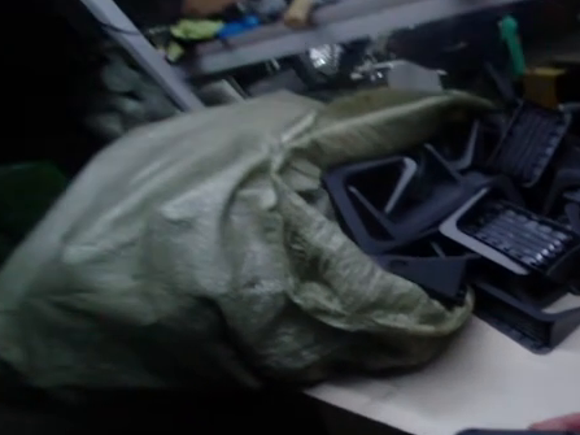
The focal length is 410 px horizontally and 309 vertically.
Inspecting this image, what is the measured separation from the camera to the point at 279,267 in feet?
1.56

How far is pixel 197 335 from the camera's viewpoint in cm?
48.8

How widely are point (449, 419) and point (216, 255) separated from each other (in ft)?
1.07

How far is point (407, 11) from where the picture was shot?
1.565 feet

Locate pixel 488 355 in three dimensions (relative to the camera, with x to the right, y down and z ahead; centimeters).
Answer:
(22.4, 21.6, 43.0)

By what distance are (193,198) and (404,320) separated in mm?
276

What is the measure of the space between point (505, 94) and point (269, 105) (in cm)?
61.9

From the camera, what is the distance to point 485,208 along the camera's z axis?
0.50 metres

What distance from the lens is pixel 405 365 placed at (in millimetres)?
446

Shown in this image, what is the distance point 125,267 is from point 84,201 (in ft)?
0.56

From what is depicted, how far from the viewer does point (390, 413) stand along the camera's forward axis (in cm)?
43.0

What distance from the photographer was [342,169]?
0.48 meters

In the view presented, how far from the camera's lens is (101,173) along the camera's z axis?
632 mm

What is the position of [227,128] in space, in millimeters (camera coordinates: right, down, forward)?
(-85, -180, 707)

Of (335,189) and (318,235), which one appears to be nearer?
(318,235)

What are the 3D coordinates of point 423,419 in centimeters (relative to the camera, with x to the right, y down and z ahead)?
(13.3, 28.1, 39.9)

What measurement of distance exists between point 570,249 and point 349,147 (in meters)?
0.29

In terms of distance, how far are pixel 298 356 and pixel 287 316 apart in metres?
0.06

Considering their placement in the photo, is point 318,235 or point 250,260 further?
point 250,260

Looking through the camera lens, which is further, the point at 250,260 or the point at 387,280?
the point at 250,260

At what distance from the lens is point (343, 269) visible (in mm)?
398
